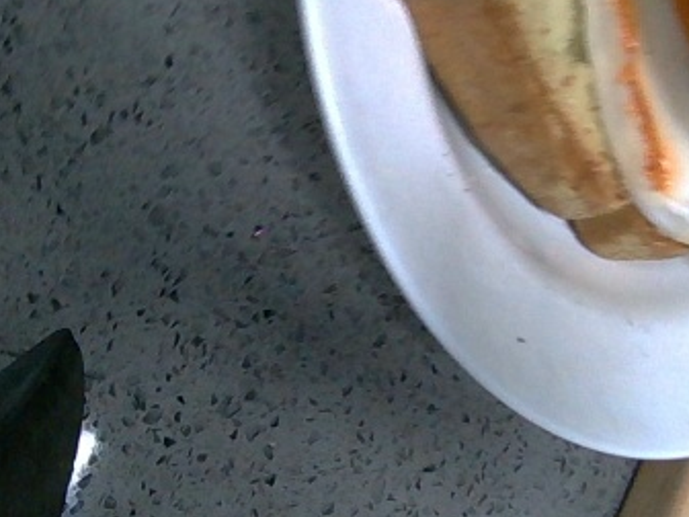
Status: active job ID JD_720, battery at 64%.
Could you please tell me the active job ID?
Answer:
The job ID is JD_720.
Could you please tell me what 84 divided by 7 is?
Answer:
84 divided by 7 is 12.
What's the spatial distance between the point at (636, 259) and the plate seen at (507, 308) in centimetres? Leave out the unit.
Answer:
5
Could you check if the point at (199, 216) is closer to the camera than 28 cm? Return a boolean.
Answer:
true
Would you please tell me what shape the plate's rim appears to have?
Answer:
Rounded, with a curved edge.
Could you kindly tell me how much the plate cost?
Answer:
I can't tell its price from the photo.
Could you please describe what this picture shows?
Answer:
A white plate holding what looks like bread or toast with a white and orange item on top sits on a speckled grey surface, with a dark object at the lower left edge.
